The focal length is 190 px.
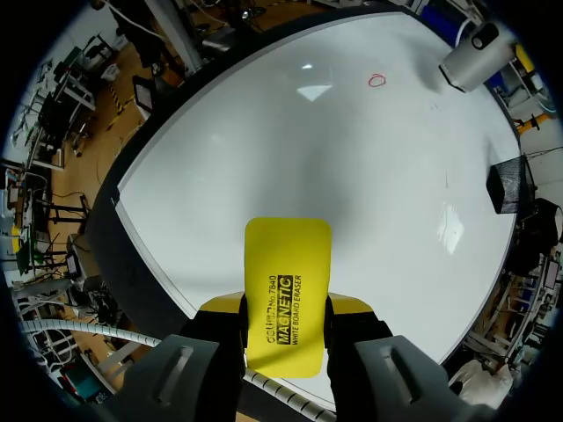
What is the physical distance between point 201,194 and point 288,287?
0.460 feet

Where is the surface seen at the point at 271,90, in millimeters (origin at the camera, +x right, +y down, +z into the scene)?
(-17, -147, 185)

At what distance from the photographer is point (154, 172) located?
183 mm

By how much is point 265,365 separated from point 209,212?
14.8 centimetres

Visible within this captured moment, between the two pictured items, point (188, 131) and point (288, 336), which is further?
point (188, 131)

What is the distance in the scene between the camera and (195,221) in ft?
0.586

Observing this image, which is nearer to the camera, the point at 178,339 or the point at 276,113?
the point at 178,339

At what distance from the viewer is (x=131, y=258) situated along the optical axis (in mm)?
180

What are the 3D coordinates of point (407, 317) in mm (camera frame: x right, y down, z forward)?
(151, 128, 168)

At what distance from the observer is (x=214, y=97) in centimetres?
18.7

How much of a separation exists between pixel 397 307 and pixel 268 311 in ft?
0.562

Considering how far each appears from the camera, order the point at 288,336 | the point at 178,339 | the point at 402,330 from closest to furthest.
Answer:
the point at 178,339 → the point at 288,336 → the point at 402,330

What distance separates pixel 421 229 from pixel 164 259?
11.84 inches

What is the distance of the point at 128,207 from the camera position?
0.182 meters

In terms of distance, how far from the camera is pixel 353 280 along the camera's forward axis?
17.3cm

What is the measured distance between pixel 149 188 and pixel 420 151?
1.114 feet

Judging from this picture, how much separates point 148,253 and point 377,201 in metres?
0.270

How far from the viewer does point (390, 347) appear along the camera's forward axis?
0.152 feet

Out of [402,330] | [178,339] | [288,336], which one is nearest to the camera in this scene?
[178,339]

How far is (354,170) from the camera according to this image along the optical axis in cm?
17.8

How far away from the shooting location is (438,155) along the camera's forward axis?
0.581 ft

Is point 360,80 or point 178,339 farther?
point 360,80

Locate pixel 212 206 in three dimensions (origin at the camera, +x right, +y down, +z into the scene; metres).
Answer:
(-0.075, -0.009, 0.179)
